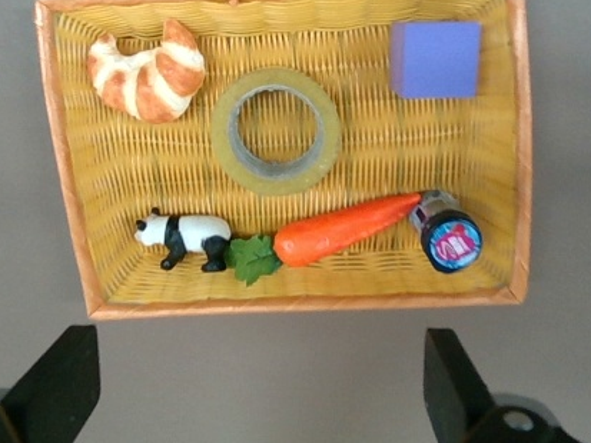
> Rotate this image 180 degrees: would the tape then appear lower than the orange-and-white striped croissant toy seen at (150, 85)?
no
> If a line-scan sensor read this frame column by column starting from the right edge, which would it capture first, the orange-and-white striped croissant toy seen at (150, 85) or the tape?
the tape
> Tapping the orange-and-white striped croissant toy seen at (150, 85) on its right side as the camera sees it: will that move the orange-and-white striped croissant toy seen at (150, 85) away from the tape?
yes
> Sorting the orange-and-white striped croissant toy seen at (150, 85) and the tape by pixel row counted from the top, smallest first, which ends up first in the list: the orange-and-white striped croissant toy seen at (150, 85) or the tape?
the orange-and-white striped croissant toy
